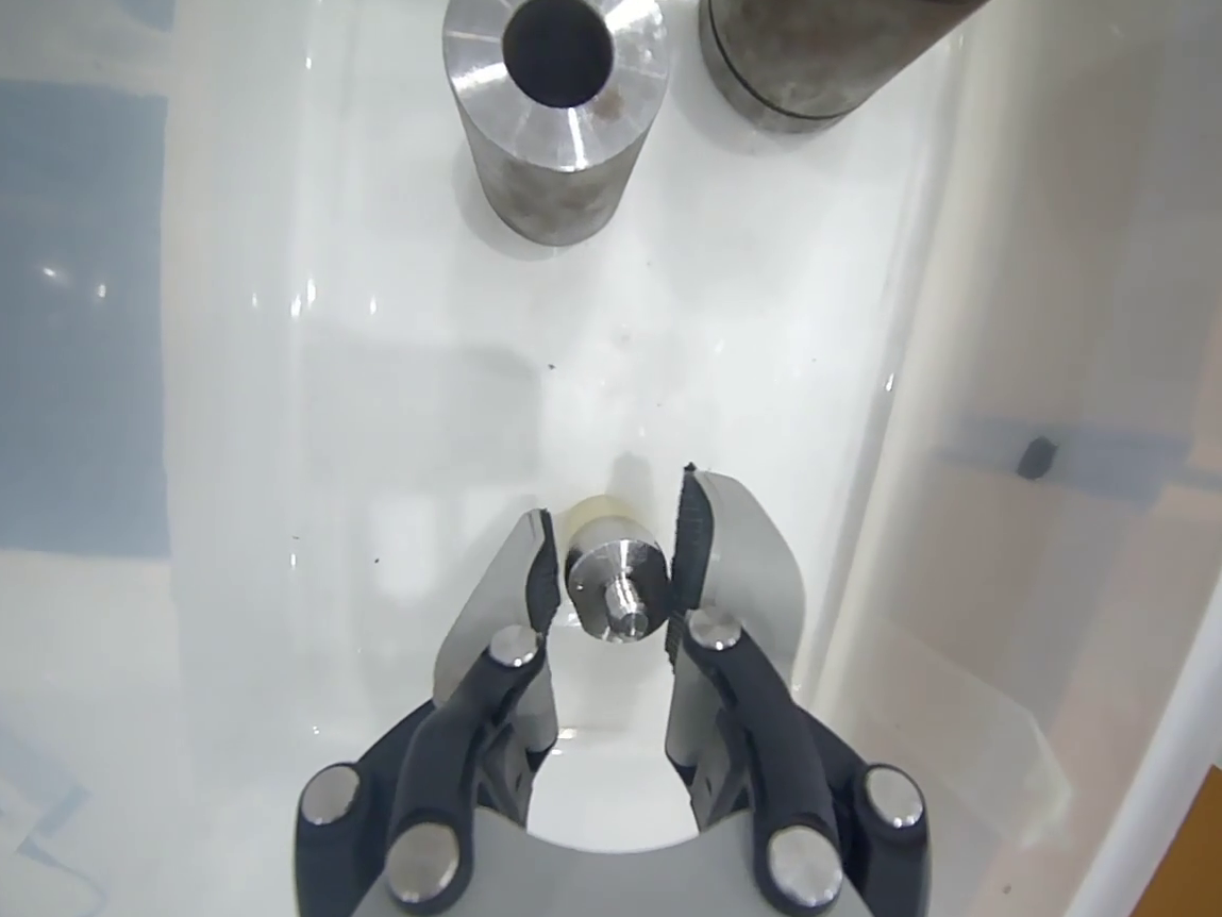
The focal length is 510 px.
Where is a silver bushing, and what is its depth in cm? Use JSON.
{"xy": [555, 110], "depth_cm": 8.3}
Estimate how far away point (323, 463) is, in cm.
13.9
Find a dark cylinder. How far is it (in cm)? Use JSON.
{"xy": [825, 48], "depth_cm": 9.7}
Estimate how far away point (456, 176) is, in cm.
12.6
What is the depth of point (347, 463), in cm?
14.0
